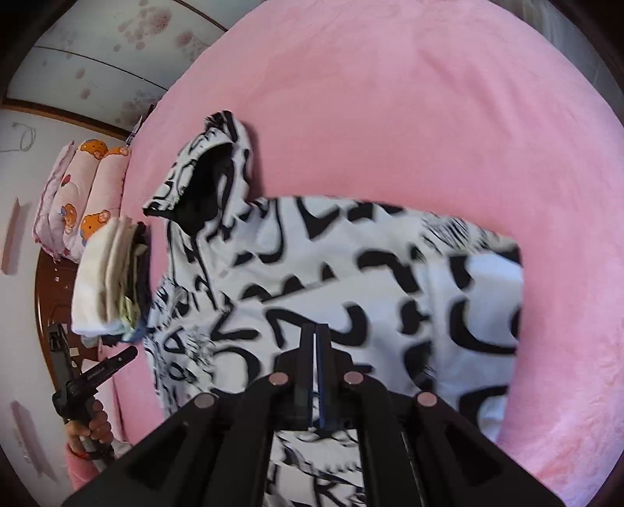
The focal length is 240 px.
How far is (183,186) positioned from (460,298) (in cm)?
36.5

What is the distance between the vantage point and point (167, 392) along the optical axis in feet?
1.187

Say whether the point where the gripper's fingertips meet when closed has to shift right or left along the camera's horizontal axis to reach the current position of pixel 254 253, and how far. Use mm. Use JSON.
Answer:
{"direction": "left", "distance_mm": 65}

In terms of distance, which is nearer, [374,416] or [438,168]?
[374,416]

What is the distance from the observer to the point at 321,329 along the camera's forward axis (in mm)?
115

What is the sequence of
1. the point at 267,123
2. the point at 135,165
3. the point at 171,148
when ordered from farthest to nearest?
1. the point at 135,165
2. the point at 171,148
3. the point at 267,123

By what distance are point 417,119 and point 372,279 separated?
159 mm

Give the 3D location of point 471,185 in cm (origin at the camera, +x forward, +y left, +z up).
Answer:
(15.0, -12.4, 6.6)

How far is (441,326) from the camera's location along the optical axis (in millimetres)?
141

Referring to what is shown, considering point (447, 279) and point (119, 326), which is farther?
point (119, 326)

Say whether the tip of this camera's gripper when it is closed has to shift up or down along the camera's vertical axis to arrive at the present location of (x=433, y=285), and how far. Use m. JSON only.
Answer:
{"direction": "up", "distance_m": 0.026}

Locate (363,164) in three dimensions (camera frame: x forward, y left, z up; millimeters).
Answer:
(207, -47, 98)

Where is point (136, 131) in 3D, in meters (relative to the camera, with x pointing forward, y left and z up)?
(1.229, 1.352, 1.061)

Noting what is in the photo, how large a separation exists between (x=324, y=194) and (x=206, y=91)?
590 mm

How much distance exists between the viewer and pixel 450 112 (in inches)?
6.27

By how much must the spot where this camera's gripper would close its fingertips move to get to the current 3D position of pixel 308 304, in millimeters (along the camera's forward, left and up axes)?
(85, 6, 6)

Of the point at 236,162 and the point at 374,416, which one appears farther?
the point at 236,162

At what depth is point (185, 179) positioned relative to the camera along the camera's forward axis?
1.020ft

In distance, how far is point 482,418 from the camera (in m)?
0.112

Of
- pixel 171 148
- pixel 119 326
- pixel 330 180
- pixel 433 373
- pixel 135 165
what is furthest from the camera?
pixel 135 165

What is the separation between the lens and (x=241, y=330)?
0.852 ft

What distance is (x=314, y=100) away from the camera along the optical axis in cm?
25.3

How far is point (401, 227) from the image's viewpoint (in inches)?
6.43

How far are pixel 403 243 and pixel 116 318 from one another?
1.805ft

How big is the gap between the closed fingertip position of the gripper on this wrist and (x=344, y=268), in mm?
78

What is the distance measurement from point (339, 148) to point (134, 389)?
0.829 m

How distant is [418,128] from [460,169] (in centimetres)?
5.8
